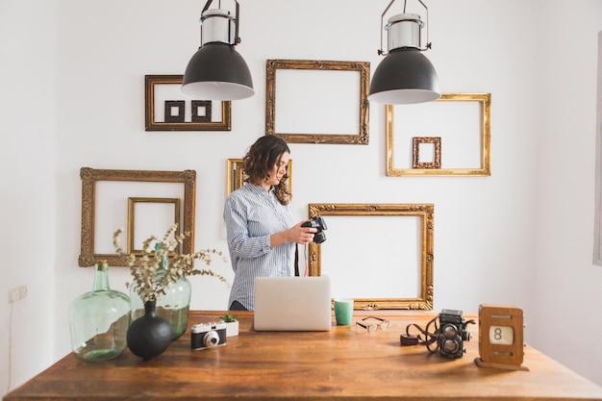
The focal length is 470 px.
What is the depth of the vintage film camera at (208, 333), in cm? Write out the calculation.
Edges: (190, 335), (226, 335)
True size ≈ 12.5 cm
Size in pixels = 226 − 190 = 36 px
Depth = focal length × true size / size in pixels = 470 × 12.5 / 36 = 163.2 cm
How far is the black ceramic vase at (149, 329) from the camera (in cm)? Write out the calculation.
Edges: (155, 300), (126, 344)
True size ≈ 16.4 cm
Size in pixels = √((155 − 126)² + (344 − 300)²) = 53 px
Depth = focal length × true size / size in pixels = 470 × 16.4 / 53 = 145.4 cm
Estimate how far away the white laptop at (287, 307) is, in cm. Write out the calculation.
Edges: (254, 303), (331, 303)
True size ≈ 29.7 cm
Size in pixels = 331 − 254 = 77 px
Depth = focal length × true size / size in pixels = 470 × 29.7 / 77 = 181.3 cm
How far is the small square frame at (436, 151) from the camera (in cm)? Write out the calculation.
Edges: (426, 136), (426, 169)
True size ≈ 22.7 cm
Size in pixels = 169 − 136 = 33 px
Depth = focal length × true size / size in pixels = 470 × 22.7 / 33 = 323.3 cm
